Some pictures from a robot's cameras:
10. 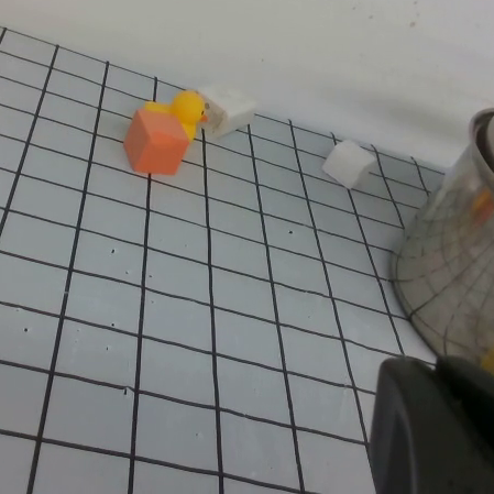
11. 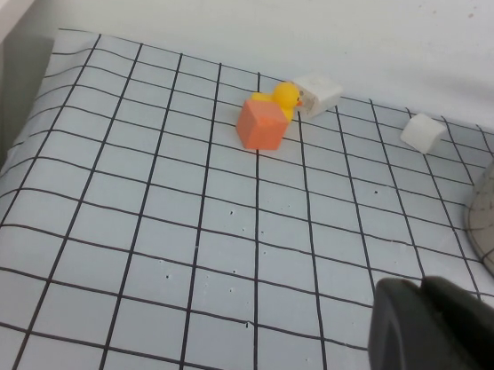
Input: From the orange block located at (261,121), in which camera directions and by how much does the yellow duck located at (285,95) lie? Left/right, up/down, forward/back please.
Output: Right: 3.2 cm, up: 3.6 cm and forward: 5.8 cm
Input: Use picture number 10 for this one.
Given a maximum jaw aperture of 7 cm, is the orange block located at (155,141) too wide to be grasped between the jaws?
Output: No
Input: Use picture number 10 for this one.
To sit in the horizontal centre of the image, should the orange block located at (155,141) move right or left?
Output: Right
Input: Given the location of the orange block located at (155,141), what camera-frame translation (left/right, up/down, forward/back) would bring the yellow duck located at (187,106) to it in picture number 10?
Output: Left: 2.7 cm, down: 4.0 cm and back: 6.0 cm
